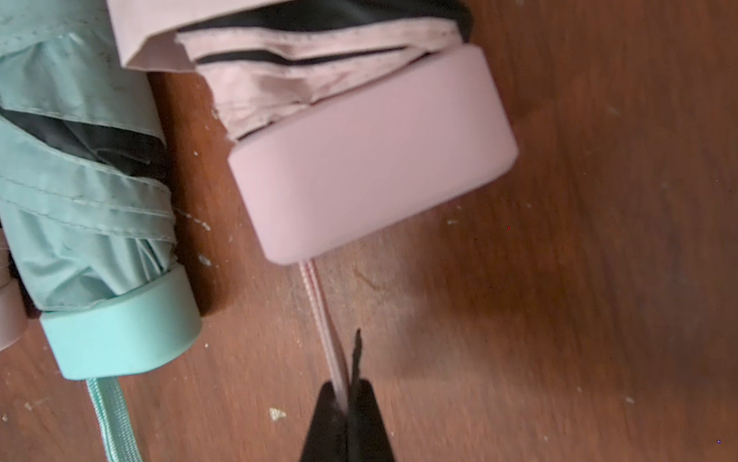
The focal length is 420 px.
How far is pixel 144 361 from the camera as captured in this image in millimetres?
130

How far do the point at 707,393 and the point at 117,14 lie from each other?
5.78 inches

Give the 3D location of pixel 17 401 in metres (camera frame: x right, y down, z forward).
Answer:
(-0.173, 0.076, 0.213)

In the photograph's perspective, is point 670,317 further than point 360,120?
Yes

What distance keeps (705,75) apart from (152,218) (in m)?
0.141

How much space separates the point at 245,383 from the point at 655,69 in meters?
0.146

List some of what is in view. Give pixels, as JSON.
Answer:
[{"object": "pink umbrella", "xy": [373, 162]}]

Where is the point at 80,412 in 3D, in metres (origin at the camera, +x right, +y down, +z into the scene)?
(-0.129, 0.074, 0.196)

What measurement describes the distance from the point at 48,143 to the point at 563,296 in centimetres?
13.9

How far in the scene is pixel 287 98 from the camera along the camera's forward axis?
0.072 meters

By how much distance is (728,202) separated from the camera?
0.090 m

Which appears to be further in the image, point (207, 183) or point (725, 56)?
point (207, 183)

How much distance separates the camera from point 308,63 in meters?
0.070

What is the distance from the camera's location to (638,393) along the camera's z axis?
0.109 metres

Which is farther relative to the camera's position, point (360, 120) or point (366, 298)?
point (366, 298)

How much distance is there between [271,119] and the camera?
0.073m

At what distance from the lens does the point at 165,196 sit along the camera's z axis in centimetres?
12.9

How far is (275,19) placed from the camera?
0.068 m
